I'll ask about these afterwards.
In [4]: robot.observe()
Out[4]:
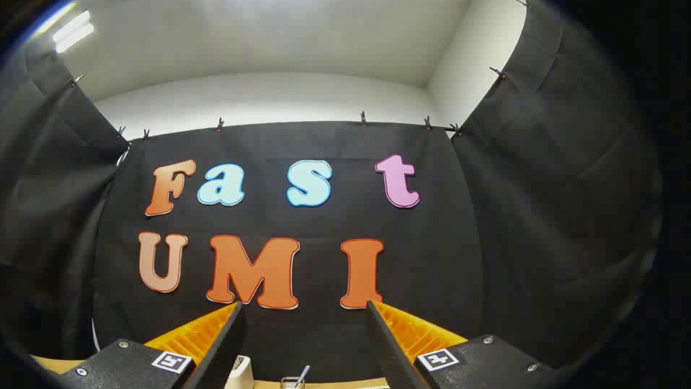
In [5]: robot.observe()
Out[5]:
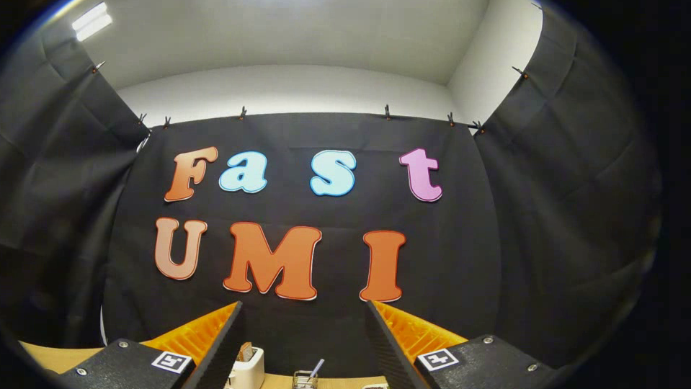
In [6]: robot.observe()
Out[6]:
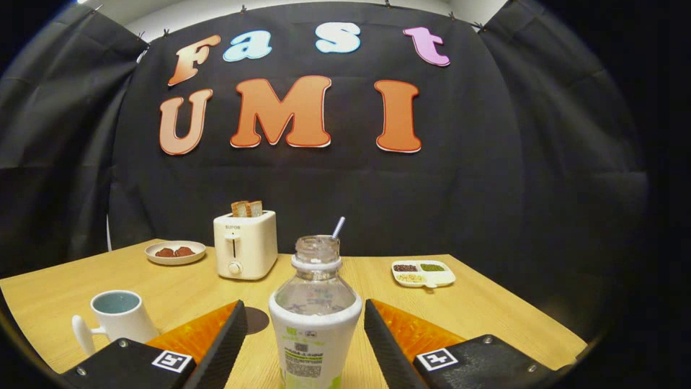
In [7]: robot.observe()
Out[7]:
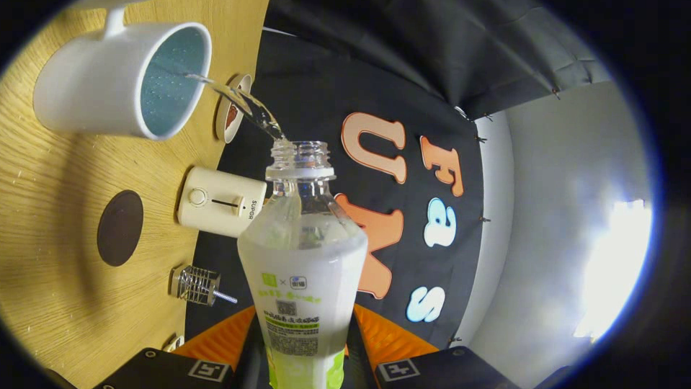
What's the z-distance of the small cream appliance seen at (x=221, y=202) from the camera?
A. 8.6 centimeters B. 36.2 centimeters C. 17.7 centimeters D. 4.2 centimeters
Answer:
B
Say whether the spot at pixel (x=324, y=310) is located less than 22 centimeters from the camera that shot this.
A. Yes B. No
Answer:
A
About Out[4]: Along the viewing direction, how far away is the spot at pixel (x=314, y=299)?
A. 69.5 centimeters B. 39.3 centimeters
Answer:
A
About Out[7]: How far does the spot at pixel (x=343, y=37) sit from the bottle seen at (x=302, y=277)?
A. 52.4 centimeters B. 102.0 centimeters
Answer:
B
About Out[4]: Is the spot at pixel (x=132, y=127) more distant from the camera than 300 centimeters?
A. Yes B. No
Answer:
B
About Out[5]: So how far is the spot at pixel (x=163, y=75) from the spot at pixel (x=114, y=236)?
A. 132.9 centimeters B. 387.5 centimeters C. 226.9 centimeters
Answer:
C
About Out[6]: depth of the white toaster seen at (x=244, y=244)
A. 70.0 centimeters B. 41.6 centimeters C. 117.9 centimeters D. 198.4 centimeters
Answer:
B
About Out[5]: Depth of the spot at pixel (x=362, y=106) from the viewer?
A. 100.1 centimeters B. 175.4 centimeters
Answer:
B
